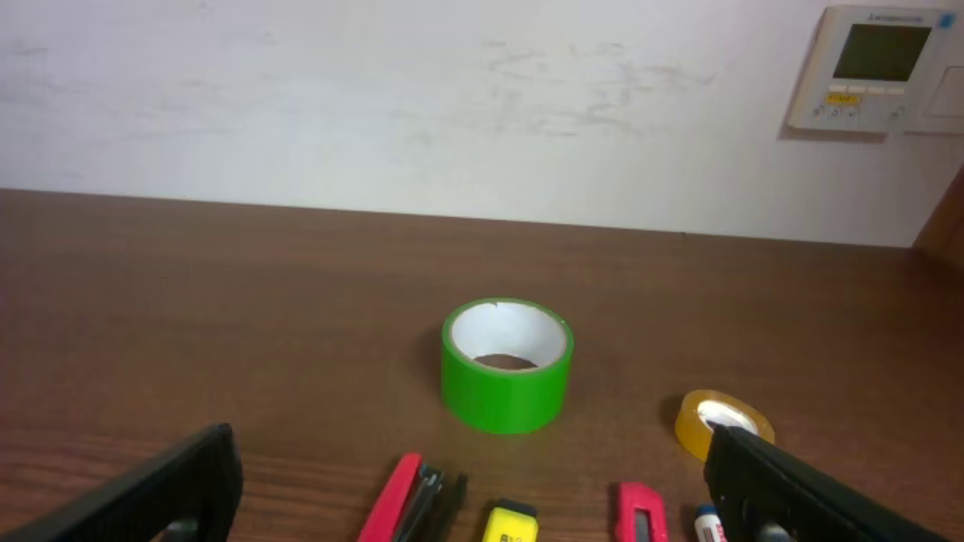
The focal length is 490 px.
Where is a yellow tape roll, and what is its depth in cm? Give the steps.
Position in the image: (711, 405)
Opposite edges: (675, 431), (757, 411)
Size in the image = √((757 − 675)² + (431 − 411)²) = 84 px
Actual size ≈ 5.6 cm
Depth = focal length × actual size / size in the image = 490 × 5.6 / 84 = 32.7 cm
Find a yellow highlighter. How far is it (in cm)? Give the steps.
Position in the image: (506, 511)
Opposite edges: (488, 520), (535, 520)
Size in the image = 535 − 488 = 47 px
Actual size ≈ 2.4 cm
Depth = focal length × actual size / size in the image = 490 × 2.4 / 47 = 25.0 cm
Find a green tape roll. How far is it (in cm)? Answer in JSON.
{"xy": [503, 399], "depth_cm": 30.3}
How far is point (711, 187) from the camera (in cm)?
60.2
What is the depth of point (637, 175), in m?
0.600
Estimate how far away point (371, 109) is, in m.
0.576
